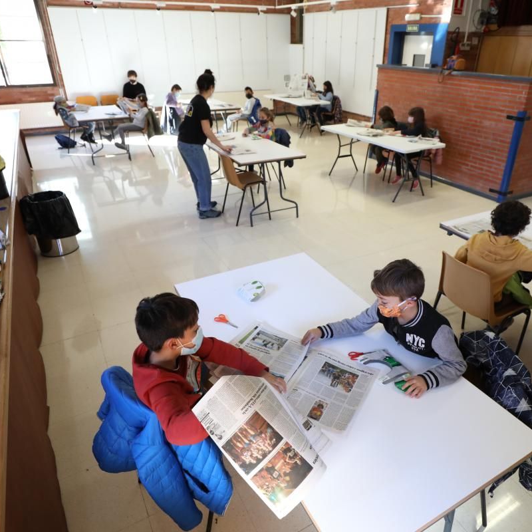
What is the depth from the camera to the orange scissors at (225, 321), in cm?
186.5
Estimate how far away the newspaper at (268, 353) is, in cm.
169.7
